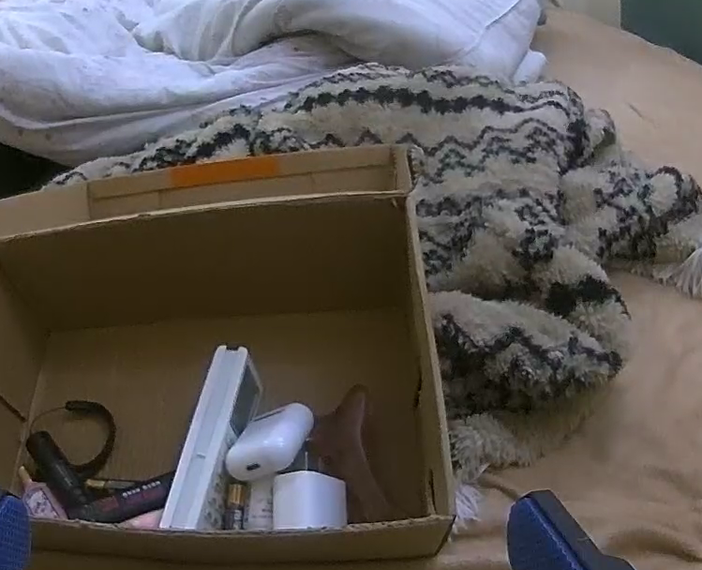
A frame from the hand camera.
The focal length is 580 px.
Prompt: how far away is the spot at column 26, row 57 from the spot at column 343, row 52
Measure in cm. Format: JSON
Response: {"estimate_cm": 43.2}

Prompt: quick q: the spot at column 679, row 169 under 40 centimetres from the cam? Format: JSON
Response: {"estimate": false}

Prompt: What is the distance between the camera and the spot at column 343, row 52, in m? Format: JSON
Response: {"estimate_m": 0.788}

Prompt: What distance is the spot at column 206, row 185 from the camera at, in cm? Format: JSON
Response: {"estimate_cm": 50.2}

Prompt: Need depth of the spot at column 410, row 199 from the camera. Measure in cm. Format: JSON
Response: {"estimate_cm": 31.9}

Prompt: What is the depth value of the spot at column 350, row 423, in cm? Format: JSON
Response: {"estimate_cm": 33.6}

